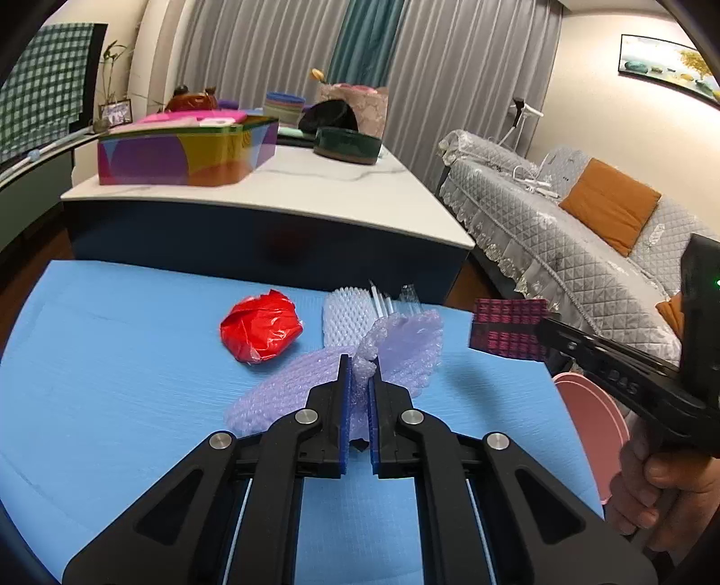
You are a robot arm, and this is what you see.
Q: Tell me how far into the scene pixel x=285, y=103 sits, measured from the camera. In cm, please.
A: Roughly 60.9 cm.
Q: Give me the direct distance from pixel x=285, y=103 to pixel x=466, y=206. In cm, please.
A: Roughly 97.7 cm in a straight line.
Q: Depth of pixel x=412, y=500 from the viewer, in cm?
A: The depth is 16.3 cm.
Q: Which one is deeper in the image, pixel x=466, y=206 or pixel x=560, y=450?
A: I'd go with pixel x=466, y=206.
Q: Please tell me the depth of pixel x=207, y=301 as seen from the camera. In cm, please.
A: 27.0 cm or so.
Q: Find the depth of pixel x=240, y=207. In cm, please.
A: The camera is 25.5 cm from pixel x=240, y=207.
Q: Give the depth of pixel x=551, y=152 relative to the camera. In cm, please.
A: About 139.3 cm from the camera.
